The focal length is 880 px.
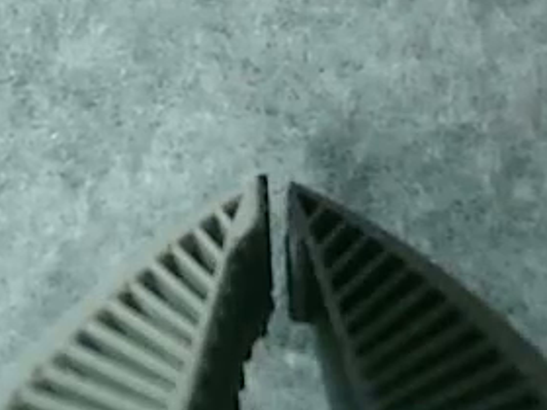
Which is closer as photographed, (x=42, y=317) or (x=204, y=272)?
(x=204, y=272)

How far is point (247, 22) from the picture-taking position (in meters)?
0.159

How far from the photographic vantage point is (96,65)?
0.163 m

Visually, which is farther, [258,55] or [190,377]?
[258,55]

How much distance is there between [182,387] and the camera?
9.4 cm

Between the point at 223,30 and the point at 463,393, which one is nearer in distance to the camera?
the point at 463,393

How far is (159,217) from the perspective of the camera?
159mm

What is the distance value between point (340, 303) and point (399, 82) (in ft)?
0.192

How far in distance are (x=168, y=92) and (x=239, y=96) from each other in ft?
0.042

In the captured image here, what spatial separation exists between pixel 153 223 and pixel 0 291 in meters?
0.029

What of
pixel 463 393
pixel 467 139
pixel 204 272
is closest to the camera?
pixel 463 393

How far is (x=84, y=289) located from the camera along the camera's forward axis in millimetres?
160

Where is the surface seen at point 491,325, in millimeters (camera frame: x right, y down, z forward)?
(25, 14, 100)

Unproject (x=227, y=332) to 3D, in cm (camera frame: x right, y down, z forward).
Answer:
(-0.5, 1.5, 10.7)

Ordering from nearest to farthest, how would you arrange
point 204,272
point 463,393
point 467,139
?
point 463,393
point 204,272
point 467,139

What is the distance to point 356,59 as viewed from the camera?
156mm

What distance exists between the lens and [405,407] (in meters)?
0.091

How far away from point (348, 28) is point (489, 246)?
0.151 feet

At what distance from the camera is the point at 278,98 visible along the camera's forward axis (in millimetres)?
157

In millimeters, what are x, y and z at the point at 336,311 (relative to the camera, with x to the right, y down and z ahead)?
(8, 13, 106)

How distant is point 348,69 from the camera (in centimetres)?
15.6

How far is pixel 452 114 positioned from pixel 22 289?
0.081m

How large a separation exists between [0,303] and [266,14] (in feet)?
0.225
